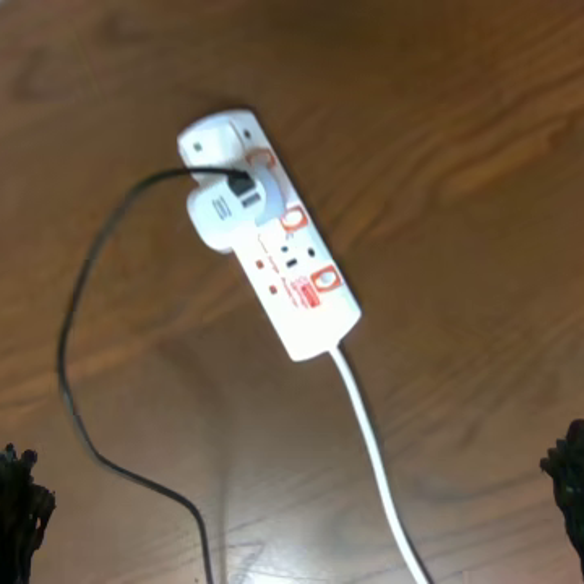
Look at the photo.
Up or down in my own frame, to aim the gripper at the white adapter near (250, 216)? It's down.
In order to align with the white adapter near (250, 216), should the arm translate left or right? It's left for the white adapter near (250, 216).
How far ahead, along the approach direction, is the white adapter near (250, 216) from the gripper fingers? 29.7 centimeters in the pointing direction.
